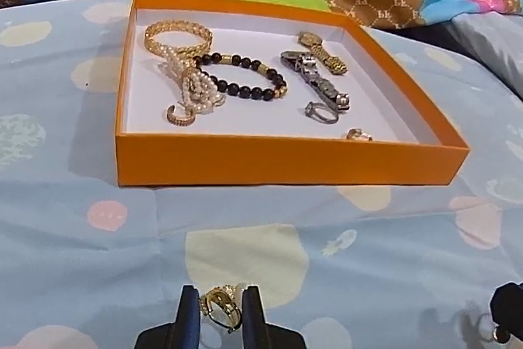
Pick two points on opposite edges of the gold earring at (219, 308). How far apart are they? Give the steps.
True size: about 1.7 cm
Edges: (215, 288), (224, 329)
Apparent size = sqrt((224 - 215)^2 + (329 - 288)^2) = 42 px
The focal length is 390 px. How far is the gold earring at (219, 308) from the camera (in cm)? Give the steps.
Distance = focal length * true size / apparent size = 390 * 1.7 / 42 = 15.8 cm
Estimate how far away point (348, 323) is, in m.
0.157
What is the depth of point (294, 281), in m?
0.169
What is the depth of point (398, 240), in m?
0.190
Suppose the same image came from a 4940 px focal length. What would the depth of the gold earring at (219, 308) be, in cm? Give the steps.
Distance = focal length * true size / apparent size = 4940 * 1.7 / 42 = 200.0 cm
